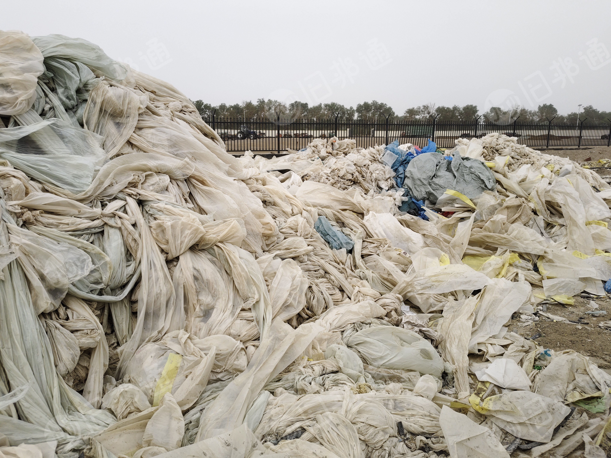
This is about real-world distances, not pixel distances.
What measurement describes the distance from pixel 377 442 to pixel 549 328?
2.24 meters

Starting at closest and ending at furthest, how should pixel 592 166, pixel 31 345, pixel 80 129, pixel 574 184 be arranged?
pixel 31 345, pixel 80 129, pixel 574 184, pixel 592 166

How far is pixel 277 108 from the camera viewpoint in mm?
34156

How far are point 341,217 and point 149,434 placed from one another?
10.3ft

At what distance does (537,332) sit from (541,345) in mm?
268

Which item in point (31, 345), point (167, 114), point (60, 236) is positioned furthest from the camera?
point (167, 114)

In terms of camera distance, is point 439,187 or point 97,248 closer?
point 97,248

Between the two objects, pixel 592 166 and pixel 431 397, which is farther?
pixel 592 166

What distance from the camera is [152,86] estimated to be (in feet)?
12.6

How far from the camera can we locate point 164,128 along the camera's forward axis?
3.37 m

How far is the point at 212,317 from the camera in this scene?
8.45 ft

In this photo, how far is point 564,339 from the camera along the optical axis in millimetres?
3297

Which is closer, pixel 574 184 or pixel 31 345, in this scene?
pixel 31 345

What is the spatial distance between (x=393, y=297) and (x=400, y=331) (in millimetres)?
601

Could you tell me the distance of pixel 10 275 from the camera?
203cm

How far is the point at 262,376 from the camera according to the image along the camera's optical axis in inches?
89.6

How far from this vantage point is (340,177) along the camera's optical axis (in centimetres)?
609

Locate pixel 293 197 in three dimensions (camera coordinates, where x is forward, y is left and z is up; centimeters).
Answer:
(420, 12, 31)

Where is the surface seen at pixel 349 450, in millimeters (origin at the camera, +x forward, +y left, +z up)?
(1873, -194, -980)

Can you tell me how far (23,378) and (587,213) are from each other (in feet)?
20.1

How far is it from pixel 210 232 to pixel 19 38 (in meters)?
1.80

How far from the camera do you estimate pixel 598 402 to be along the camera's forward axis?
230 centimetres

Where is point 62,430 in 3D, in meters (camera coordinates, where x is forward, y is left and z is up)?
(1.88, 1.08, -0.89)
